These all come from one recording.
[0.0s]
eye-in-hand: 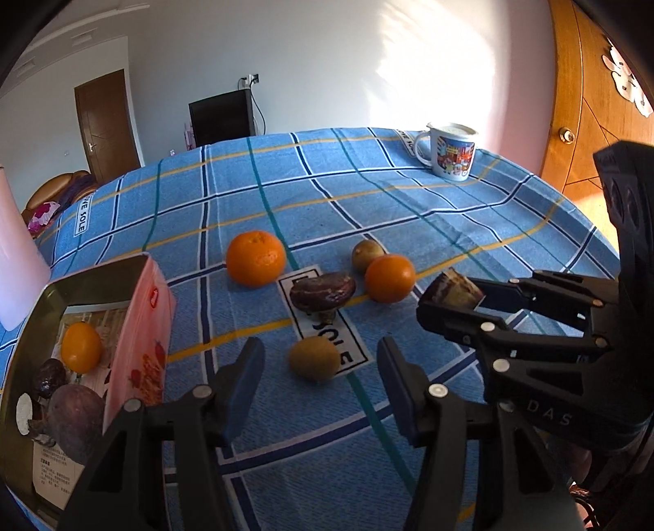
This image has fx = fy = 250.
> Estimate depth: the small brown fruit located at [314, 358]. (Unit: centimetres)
Roughly 12.4 cm.
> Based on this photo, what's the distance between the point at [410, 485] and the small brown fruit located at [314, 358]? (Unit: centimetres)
Roughly 8.5 cm.
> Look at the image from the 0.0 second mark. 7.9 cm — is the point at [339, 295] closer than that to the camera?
No.
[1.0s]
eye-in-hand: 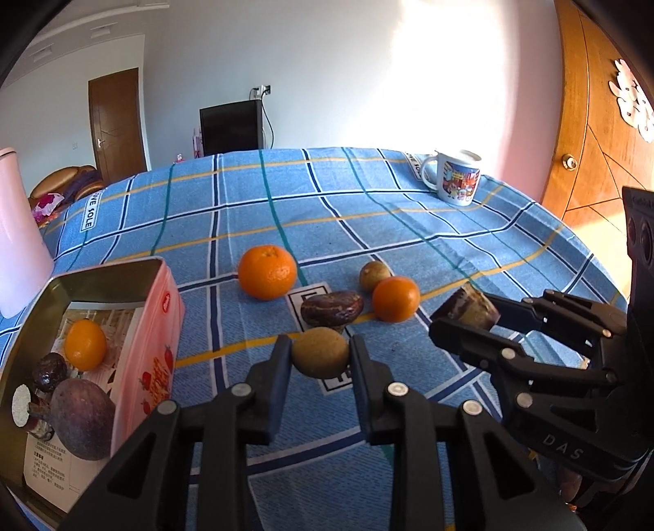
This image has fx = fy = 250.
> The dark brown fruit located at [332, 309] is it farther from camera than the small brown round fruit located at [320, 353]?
Yes.
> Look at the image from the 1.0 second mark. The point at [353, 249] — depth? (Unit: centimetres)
Roughly 25.7 cm.
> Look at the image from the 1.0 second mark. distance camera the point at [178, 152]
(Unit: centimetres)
Roughly 239.9 cm.
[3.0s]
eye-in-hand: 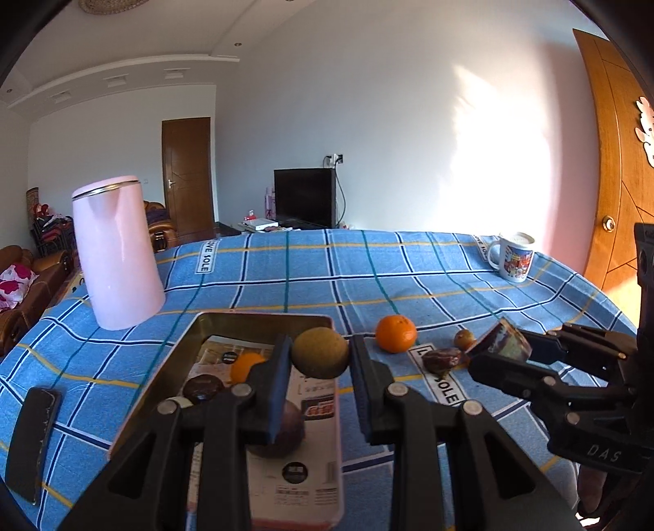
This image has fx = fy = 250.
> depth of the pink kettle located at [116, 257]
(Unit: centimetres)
Roughly 25.9 cm.
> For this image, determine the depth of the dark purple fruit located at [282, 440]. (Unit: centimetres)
Roughly 13.4 cm.
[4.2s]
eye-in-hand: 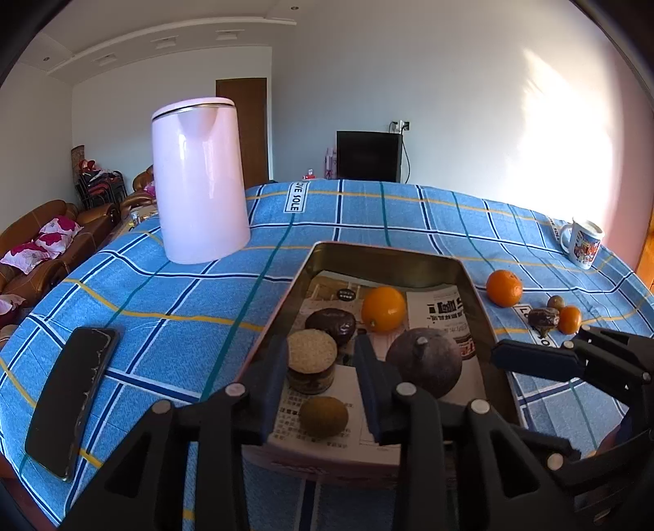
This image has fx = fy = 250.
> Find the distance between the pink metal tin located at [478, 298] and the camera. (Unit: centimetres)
Roughly 16.7 cm.
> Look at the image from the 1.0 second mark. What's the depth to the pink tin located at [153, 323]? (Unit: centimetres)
Roughly 12.3 cm.
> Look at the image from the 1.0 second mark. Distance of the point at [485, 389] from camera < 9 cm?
No.
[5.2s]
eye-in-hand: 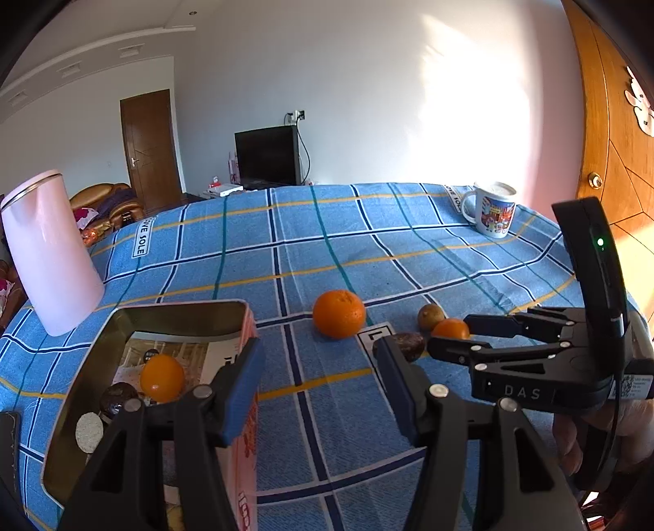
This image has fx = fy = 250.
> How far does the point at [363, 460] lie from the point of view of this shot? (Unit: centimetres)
Roughly 12.5 cm.
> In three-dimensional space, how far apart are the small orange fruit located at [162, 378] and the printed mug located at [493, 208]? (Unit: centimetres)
Roughly 52.7 cm.
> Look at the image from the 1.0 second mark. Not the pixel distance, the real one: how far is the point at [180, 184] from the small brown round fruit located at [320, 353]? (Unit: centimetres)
Roughly 35.6 cm.
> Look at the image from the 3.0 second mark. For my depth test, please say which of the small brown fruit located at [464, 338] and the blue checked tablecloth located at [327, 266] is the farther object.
The blue checked tablecloth.
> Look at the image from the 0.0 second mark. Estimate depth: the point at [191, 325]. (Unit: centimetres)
Roughly 16.0 cm.
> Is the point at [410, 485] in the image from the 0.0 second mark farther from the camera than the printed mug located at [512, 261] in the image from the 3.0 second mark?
No.
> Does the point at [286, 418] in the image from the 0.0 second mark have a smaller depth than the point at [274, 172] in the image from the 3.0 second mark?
Yes.
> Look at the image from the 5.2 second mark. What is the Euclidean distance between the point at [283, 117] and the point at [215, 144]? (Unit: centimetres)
Roughly 133.1 cm.
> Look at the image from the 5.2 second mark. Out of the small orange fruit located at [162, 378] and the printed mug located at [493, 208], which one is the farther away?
The printed mug.
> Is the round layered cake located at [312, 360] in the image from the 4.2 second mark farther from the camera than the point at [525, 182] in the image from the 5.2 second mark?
No.
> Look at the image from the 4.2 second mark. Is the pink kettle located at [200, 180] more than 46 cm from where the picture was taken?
No.
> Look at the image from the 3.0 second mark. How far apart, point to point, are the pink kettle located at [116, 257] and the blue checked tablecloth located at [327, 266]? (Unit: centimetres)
Roughly 34.9 cm.
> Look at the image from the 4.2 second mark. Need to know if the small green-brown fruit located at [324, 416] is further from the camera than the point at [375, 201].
No.
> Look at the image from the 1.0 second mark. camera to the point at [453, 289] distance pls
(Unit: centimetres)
Roughly 20.9 cm.
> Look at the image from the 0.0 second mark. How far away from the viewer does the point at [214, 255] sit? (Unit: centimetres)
Roughly 21.7 cm.
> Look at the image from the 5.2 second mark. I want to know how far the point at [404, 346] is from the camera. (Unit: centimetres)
Roughly 17.6 cm.
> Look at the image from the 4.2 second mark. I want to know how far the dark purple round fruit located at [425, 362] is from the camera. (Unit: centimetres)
Roughly 12.4 cm.
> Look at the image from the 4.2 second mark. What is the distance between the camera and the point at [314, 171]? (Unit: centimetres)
Roughly 283.1 cm.
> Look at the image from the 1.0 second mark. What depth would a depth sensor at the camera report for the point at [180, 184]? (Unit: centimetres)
Roughly 32.4 cm.
